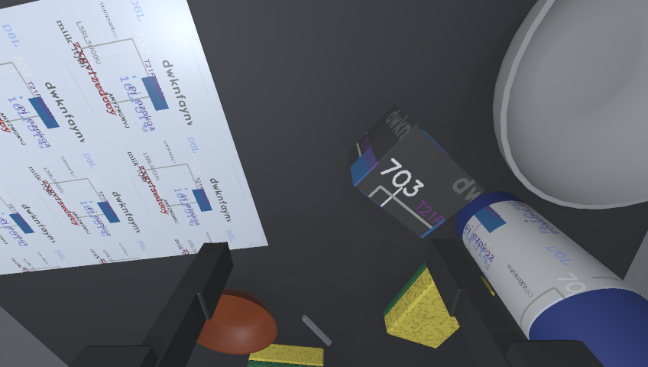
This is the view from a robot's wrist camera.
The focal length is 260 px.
line length the bowl seen at (578, 102) to the bottle seen at (553, 280) (millimetres): 124
depth at the bottle seen at (553, 280) (millimetres): 140
camera-to-bowl seen at (578, 102) distance (millimetres): 176
